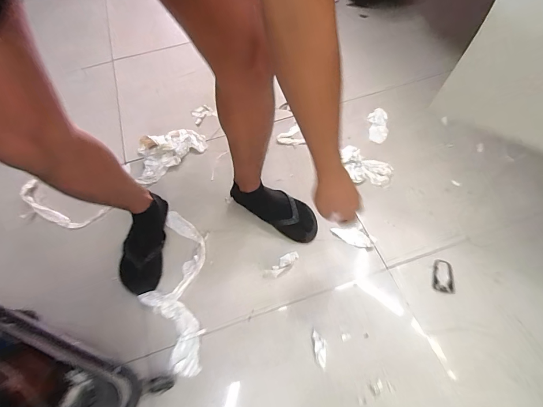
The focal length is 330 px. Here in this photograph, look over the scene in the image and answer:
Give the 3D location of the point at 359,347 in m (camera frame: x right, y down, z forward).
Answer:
(0.194, 0.318, 0.719)

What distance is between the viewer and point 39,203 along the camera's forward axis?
3.287 ft

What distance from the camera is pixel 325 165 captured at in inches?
19.81

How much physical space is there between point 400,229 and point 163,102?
3.242 ft

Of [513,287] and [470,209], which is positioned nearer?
[513,287]

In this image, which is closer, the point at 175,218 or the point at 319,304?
the point at 319,304

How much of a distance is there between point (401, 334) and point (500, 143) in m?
0.69

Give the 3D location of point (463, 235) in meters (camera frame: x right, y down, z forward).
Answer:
(0.512, 0.085, 0.872)

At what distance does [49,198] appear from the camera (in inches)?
41.41

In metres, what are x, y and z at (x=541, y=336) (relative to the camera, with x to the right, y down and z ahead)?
(0.596, 0.294, 0.723)

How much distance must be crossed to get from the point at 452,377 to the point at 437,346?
6.1cm

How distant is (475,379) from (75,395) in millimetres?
757

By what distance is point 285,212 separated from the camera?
0.89 metres

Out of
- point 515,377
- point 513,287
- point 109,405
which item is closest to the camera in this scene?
point 109,405

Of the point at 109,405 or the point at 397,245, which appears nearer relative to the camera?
the point at 109,405

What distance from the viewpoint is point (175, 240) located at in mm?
891

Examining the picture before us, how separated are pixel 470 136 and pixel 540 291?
49.5cm

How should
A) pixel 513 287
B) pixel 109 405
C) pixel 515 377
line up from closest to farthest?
pixel 109 405, pixel 515 377, pixel 513 287

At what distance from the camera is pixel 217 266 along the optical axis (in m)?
0.84

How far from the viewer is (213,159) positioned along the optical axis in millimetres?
1046

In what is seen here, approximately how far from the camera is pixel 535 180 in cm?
92.3

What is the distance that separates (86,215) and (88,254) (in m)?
0.15

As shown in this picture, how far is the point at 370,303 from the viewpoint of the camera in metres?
0.77
